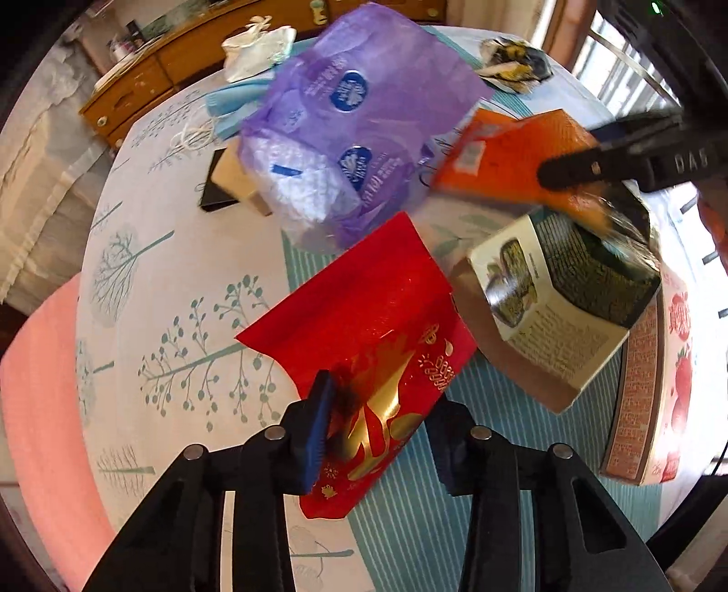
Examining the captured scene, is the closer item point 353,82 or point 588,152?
point 588,152

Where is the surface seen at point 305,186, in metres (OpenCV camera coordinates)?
(-0.032, -0.057, 0.114)

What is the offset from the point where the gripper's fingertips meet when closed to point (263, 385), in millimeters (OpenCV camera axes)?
(-59, 4, 4)

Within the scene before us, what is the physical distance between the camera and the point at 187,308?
148mm

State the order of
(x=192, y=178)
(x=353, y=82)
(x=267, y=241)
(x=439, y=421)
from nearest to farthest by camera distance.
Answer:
(x=439, y=421) < (x=353, y=82) < (x=267, y=241) < (x=192, y=178)

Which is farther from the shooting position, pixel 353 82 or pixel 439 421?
pixel 353 82

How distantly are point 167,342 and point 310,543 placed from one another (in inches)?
5.89

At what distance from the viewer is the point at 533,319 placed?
0.347ft

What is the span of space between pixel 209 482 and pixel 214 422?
0.087 metres

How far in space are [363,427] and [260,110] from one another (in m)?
0.140

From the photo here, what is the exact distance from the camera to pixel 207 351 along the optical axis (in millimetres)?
141

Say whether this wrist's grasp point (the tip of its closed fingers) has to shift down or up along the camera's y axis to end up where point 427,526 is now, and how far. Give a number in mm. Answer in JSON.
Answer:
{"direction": "down", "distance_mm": 77}

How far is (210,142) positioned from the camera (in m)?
0.186

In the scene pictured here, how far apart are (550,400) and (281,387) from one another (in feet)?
0.413

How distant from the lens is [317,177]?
0.119 m

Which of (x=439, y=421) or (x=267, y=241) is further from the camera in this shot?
(x=267, y=241)

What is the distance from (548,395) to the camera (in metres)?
0.093

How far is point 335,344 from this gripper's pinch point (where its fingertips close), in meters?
0.030

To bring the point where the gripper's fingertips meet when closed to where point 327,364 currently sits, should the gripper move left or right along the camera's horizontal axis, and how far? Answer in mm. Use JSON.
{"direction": "left", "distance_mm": 21}

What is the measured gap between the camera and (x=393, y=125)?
0.123m

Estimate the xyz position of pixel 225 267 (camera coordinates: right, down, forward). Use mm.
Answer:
(-93, -27, 153)

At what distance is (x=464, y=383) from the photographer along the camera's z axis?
5.17 inches

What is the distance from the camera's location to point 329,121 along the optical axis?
118 millimetres

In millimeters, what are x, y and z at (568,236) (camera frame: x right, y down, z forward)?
(97, -39, 114)

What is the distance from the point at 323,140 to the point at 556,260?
12.9cm

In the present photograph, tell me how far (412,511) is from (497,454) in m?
0.081

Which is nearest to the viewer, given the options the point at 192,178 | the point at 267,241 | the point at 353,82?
the point at 353,82
